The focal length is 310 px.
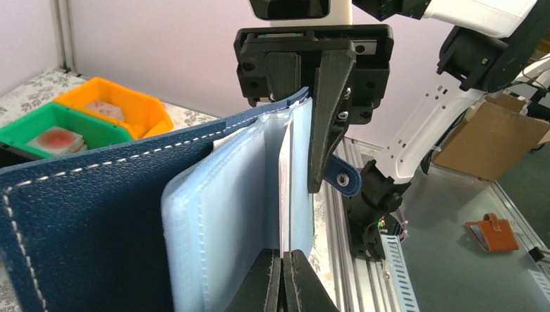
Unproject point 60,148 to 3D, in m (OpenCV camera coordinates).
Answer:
(-0.363, -0.012, 0.513)

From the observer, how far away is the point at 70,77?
733mm

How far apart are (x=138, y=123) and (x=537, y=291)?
941 millimetres

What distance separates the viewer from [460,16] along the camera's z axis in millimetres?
316

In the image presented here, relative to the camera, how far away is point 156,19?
72.5 cm

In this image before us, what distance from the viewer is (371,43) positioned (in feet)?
0.622

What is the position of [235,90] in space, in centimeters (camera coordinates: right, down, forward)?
(-10.6, -17.7, 83.0)

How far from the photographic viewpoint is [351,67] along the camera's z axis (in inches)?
6.85

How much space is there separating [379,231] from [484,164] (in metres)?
0.517

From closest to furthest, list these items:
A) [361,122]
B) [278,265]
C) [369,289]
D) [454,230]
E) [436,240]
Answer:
[278,265], [361,122], [369,289], [436,240], [454,230]

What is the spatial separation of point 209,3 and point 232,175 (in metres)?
0.726

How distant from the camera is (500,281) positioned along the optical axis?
2.099ft

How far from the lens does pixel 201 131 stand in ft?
0.275

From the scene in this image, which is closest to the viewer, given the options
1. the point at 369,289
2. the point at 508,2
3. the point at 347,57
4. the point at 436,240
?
the point at 347,57

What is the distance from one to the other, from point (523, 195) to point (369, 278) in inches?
98.54

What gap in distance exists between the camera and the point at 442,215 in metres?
0.757

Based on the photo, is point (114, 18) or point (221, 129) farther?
point (114, 18)

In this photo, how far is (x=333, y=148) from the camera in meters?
0.196

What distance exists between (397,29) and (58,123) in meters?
0.740

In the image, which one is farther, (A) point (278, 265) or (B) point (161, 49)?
(B) point (161, 49)

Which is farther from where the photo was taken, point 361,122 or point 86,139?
point 86,139

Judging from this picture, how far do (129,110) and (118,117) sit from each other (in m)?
0.026

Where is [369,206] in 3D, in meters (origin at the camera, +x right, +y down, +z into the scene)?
(0.186, 0.100, 0.601)
